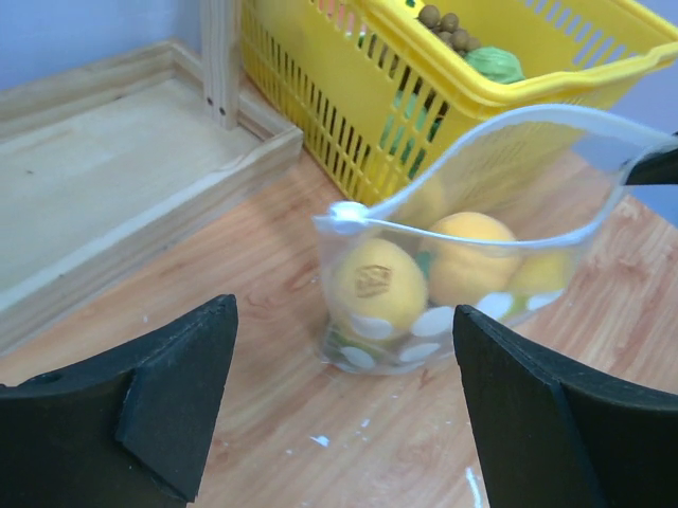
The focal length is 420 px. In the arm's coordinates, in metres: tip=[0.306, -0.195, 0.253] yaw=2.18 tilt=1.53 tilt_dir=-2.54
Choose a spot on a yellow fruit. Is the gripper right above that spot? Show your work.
Yellow fruit: at (373, 284)
Spot straight below the gripper: (288, 454)
Error right in the image ≈ 0.027 m
Error up in the image ≈ 0.054 m
Image right, in the arm's axes = (cos(yaw), sin(yaw)) = (cos(2.18), sin(2.18)) = (-0.572, 0.820)
Image up, in the arm's axes = (-sin(yaw), cos(yaw)) = (-0.820, -0.572)
Move = error right · image right + error up · image up = 0.027 · (-0.572, 0.820) + 0.054 · (-0.820, -0.572) = (-0.060, -0.009) m
Target = tip + move = (0.306, -0.195) + (-0.060, -0.009) = (0.246, -0.204) m
Length of the move = √((-0.060)² + (-0.009)²) = 0.061 m
Lined up (within 0.02 m)? 0.061 ≥ 0.02, so no
